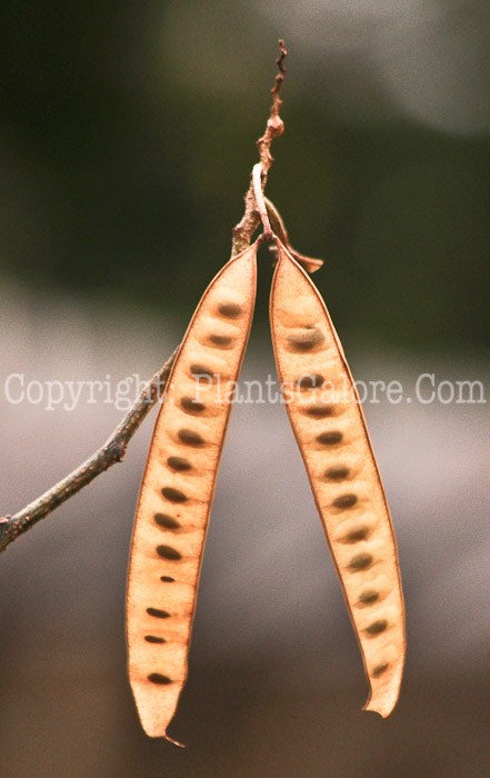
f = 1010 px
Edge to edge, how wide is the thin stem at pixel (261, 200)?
2 millimetres
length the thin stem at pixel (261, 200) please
20 millimetres
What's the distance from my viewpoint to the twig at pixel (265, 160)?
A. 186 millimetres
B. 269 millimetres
B
